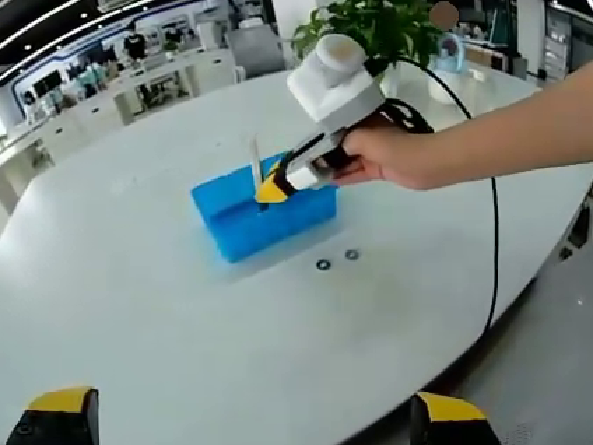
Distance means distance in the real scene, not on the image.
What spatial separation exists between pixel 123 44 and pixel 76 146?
308.7 cm

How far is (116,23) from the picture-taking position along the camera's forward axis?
12.163 ft

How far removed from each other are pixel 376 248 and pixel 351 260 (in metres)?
0.037

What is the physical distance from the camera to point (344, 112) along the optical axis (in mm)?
241

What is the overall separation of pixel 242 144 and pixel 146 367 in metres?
0.482

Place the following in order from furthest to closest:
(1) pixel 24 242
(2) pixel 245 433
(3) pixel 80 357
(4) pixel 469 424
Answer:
(1) pixel 24 242 → (3) pixel 80 357 → (2) pixel 245 433 → (4) pixel 469 424

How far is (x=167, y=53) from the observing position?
3765mm

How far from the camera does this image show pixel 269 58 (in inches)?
93.48

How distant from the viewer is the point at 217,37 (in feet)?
8.553

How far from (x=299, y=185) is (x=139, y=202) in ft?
1.171

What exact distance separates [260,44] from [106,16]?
12.713 ft

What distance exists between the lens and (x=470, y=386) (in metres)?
0.208

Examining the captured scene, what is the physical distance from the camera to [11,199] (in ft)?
6.530

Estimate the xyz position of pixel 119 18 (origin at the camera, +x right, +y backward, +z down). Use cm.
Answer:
(-297.7, -368.7, -383.1)

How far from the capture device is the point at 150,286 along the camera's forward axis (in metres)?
0.338

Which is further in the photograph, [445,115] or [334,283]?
[445,115]

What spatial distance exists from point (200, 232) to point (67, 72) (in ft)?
18.542

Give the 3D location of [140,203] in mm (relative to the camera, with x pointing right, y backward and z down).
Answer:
(-288, -494, -40)

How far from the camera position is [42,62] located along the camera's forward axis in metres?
3.390

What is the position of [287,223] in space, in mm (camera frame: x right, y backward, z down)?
(-11, -360, 1)

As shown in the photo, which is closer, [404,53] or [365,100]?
[365,100]

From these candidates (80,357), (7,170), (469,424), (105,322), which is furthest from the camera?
(7,170)

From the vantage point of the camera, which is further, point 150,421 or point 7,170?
point 7,170
